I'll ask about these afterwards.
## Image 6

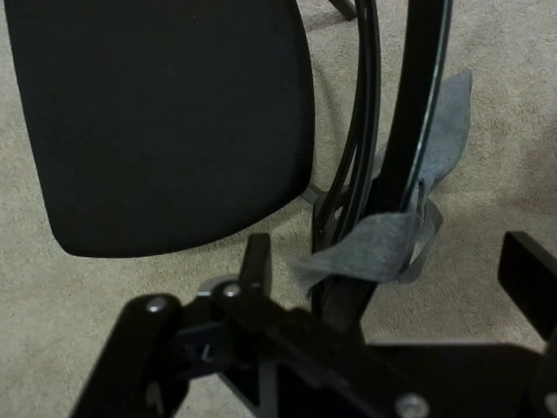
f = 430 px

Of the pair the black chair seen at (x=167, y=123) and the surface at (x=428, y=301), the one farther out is the surface at (x=428, y=301).
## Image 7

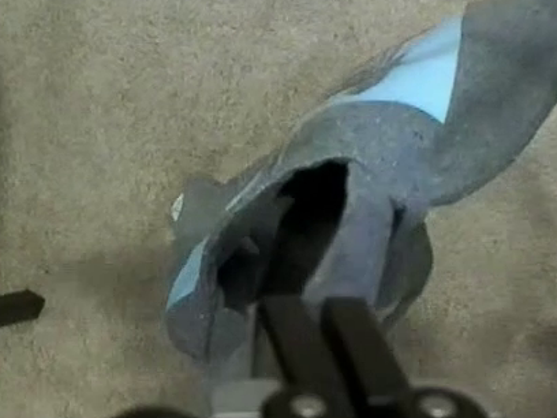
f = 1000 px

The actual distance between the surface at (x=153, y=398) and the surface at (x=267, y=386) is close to 99.9 centimeters.
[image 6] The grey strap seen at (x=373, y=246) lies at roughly 15.5 centimeters from the camera.
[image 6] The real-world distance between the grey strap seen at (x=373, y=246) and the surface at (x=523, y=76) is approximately 93.4 centimeters.
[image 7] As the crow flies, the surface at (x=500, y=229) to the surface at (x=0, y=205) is 54.8 centimeters.
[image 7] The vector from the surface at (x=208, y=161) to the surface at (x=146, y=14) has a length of 17.5 centimeters.
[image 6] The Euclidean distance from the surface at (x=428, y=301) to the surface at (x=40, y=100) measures 88.7 centimeters.
